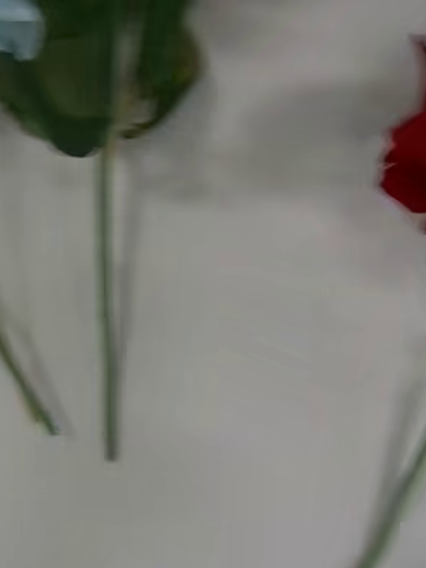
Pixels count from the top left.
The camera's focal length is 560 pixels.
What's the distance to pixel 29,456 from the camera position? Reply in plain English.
I'd say 13.2 inches.
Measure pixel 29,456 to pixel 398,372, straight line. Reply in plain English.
I get 8.9 inches.
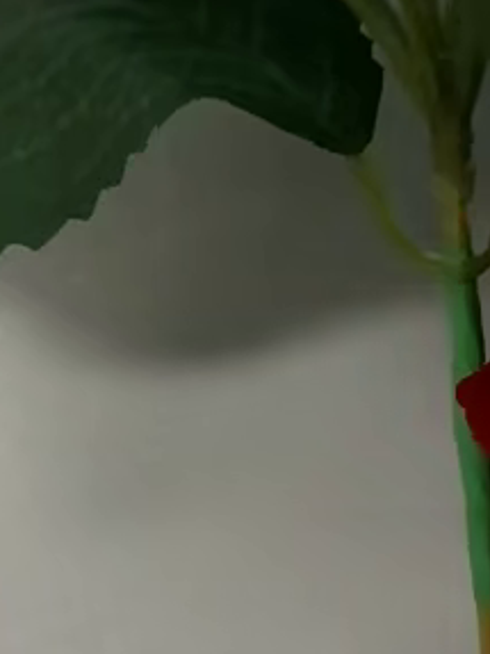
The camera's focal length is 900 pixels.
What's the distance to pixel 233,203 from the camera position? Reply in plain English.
I'd say 6.0 inches.
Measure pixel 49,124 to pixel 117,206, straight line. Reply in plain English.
I get 1.7 inches.
